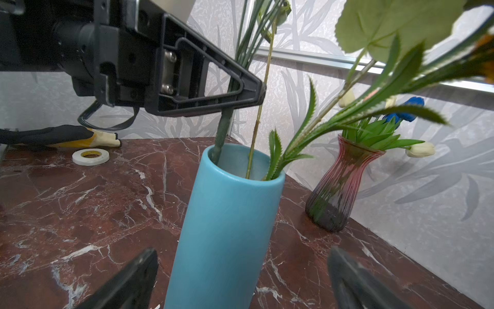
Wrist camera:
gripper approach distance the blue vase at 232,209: 0.03 m.
